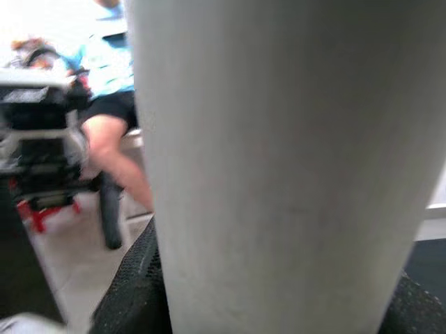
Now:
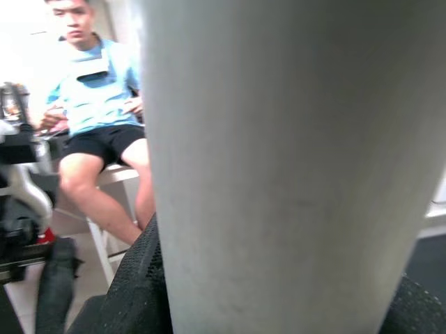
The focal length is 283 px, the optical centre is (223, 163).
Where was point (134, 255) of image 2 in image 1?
on the gripper
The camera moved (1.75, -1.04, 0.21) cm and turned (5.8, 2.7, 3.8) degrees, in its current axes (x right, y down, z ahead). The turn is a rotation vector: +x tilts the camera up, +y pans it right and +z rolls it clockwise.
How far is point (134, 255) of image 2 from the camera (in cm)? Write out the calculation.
In image 1: it moves with the camera, so can't triangulate
Depth by eye ≈ 6.9 cm
